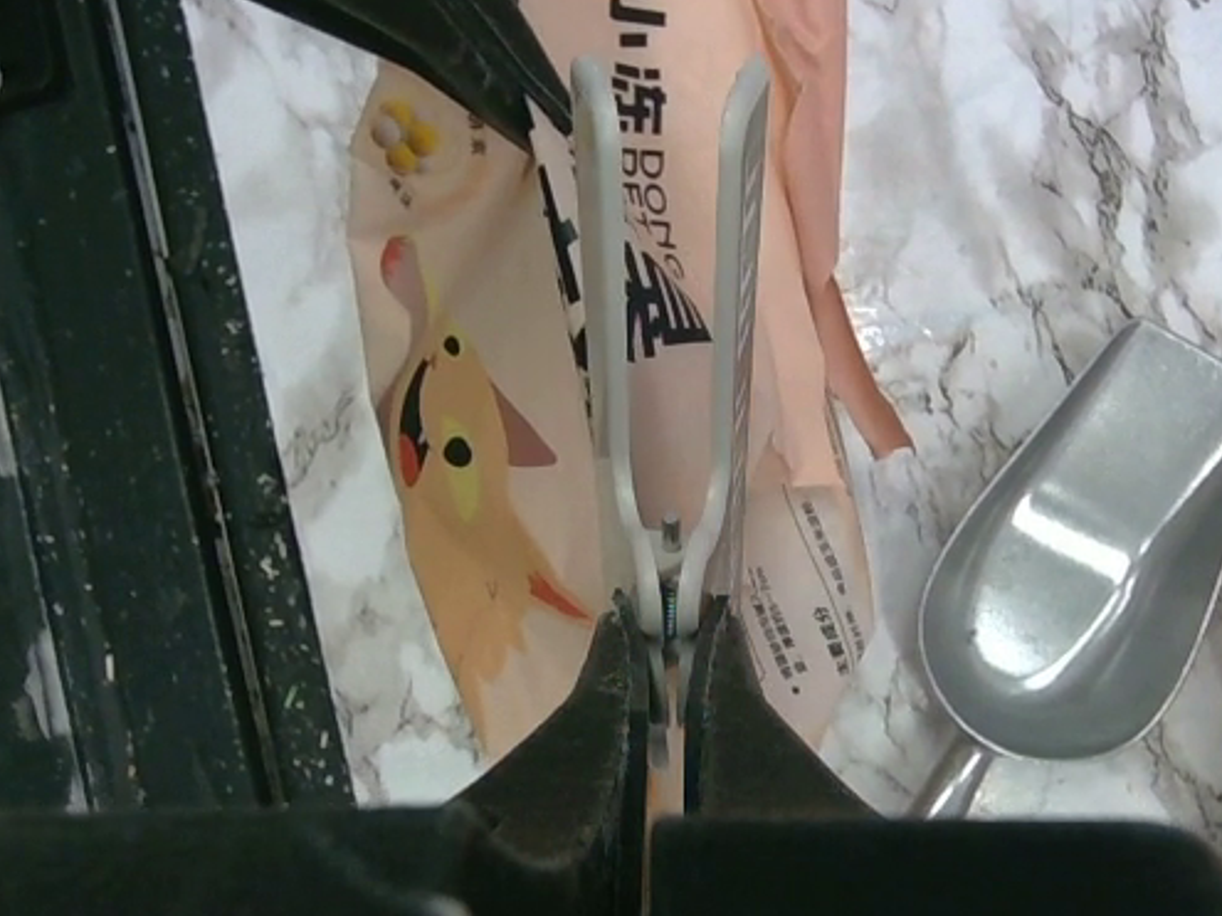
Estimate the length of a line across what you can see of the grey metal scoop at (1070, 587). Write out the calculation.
Actual span ≈ 8.1 cm
Opposite edges: (958, 531), (1197, 650)
Span in the image = √((1197 - 958)² + (650 - 531)²) = 267 px
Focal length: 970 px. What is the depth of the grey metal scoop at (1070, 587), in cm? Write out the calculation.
Depth = focal length · actual span / span in the image = 970 · 8.1 / 267 = 29.4 cm
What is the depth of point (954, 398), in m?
0.331
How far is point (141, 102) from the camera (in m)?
0.357
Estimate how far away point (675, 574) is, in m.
0.136
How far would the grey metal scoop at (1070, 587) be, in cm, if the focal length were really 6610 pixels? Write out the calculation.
Depth = focal length · actual span / span in the image = 6610 · 8.1 / 267 = 200.5 cm
